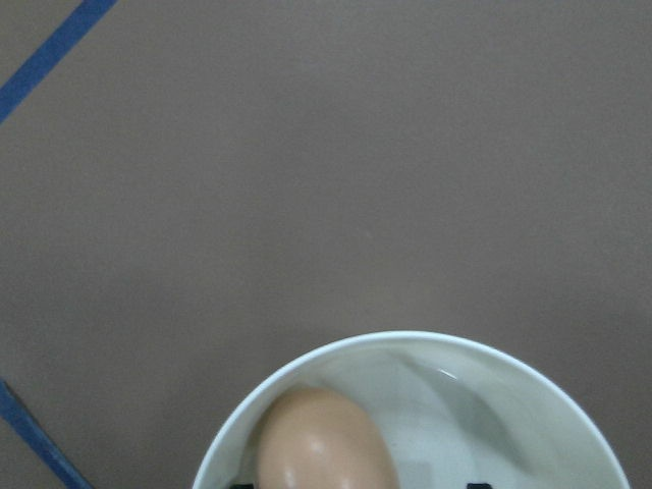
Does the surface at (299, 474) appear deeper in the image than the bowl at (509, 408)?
No
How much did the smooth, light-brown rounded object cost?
I can't tell its price from a photo.
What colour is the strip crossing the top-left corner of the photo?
Blue
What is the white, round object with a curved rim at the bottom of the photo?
A bowl
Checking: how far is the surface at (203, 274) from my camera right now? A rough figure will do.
About 178 millimeters
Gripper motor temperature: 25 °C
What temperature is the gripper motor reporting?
The gripper motor is reporting 25 °C.
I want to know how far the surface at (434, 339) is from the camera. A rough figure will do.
About 126 millimeters
